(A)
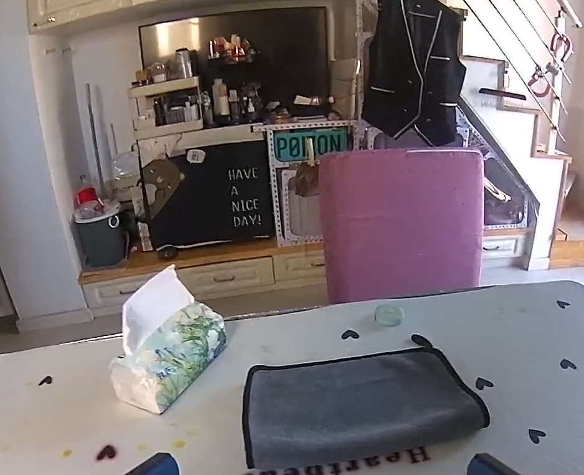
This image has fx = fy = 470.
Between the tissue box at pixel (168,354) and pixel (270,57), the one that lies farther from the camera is pixel (270,57).
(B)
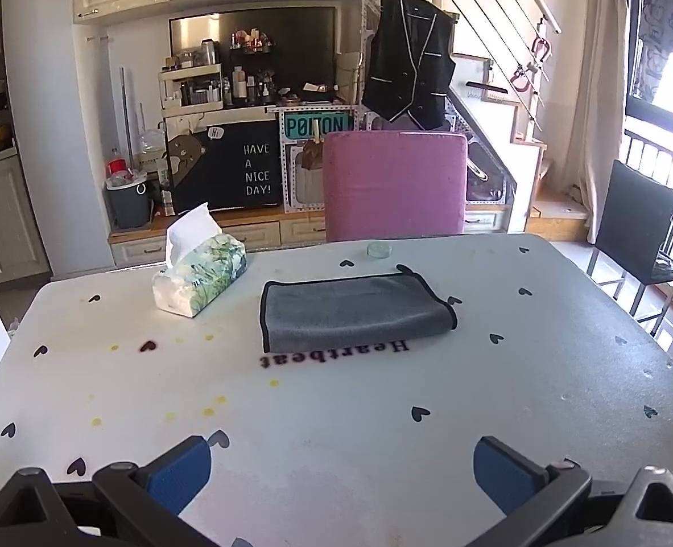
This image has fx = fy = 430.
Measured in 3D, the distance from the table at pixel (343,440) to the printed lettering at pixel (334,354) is 16 centimetres.
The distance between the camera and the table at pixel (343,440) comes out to 47 centimetres.
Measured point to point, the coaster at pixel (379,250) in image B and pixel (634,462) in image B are 62 centimetres apart.
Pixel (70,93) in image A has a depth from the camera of 221 centimetres.
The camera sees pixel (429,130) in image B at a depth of 216 centimetres.
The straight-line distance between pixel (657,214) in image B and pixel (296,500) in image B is 184 centimetres.
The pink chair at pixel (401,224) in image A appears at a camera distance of 201 centimetres.
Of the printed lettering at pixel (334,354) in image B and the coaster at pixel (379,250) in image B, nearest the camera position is the printed lettering.
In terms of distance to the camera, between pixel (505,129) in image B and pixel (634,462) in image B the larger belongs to pixel (505,129) in image B.
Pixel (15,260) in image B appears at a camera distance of 208 centimetres.
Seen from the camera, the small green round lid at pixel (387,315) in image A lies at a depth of 76 centimetres.
